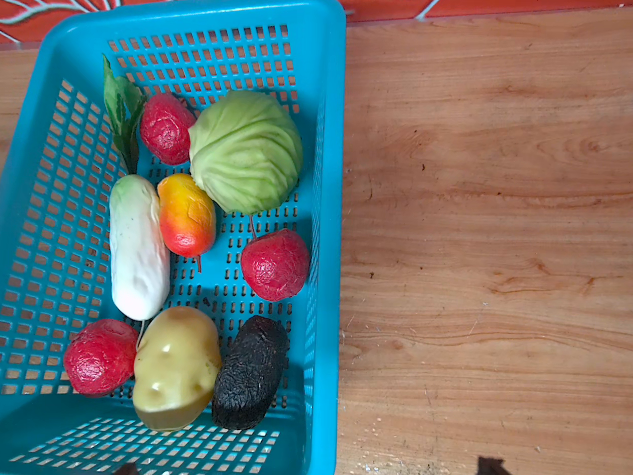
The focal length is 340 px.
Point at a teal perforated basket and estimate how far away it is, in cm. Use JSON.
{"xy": [22, 442], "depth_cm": 24.4}
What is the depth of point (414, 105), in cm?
35.4
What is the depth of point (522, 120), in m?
0.333
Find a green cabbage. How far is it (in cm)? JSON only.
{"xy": [244, 138], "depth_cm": 26.9}
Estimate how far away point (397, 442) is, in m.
0.277
